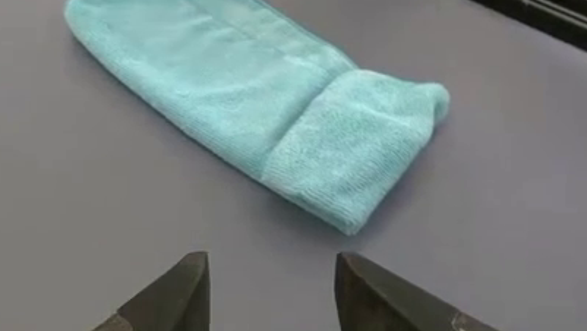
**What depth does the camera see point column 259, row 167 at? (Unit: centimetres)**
Approx. 31.5 cm.

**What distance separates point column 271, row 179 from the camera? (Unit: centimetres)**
Approx. 29.8 cm.

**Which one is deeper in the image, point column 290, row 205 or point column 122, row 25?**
Point column 122, row 25.

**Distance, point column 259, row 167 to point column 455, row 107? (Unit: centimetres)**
Approx. 20.1 cm.

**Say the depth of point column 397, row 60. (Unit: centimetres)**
Approx. 46.1 cm.

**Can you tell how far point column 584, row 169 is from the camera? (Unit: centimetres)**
Approx. 40.1 cm.

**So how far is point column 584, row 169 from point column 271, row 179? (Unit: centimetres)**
Approx. 26.0 cm.

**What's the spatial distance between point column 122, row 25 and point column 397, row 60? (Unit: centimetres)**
Approx. 25.2 cm.

